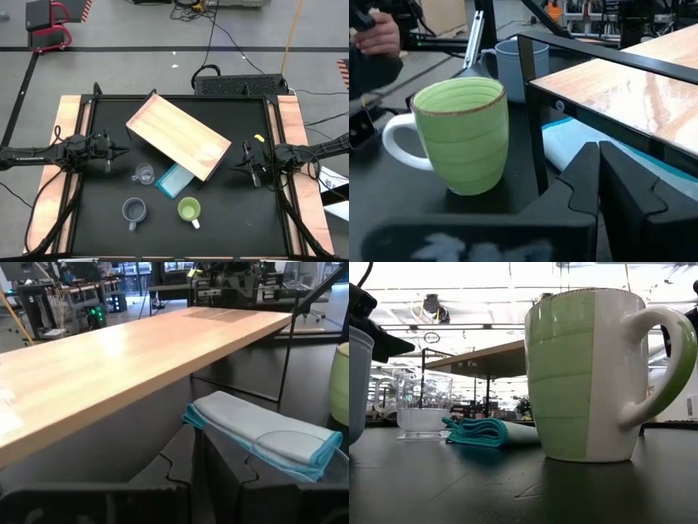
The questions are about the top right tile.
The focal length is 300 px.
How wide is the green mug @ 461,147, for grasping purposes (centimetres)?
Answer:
It's about 11.8 centimetres across.
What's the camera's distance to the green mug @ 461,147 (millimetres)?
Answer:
I'd say 270 millimetres.
